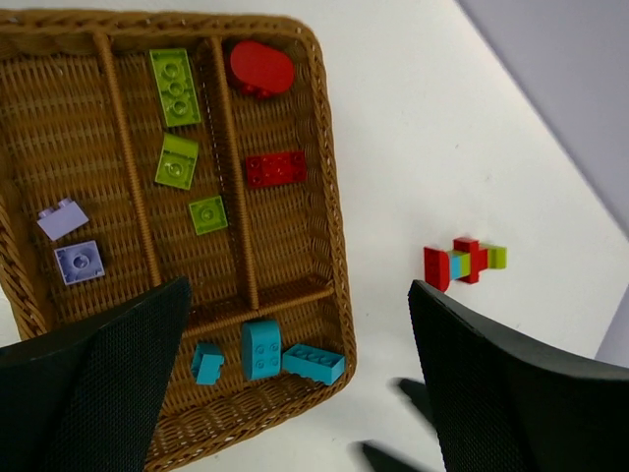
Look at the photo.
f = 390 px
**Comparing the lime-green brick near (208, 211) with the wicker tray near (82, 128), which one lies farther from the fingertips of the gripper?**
wicker tray

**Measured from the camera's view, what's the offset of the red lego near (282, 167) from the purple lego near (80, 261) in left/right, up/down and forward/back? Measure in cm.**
right 17, then up 9, then forward 7

